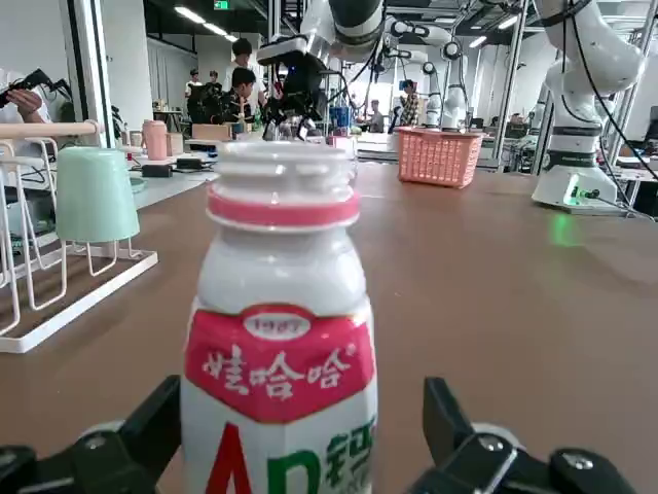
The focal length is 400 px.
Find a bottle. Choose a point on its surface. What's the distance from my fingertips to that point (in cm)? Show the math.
Where the fingertips would meet: at (309, 382), depth ≈ 15.6 cm
Bottle: at (280, 383), depth ≈ 9.3 cm
Ahead = object depth − fingertip depth = 9.3 − 15.6 = -6.3 cm
Right of the fingertips ≈ -0.4 cm
Down from the fingertips ≈ -2.0 cm
Straight-line distance = √(ahead² + right² + down²) = √((-6.3)² + (-0.4)² + (-2.0)²) = 6.6 cm
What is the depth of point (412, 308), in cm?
45.8
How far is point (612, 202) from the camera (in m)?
1.036
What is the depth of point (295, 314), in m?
0.093
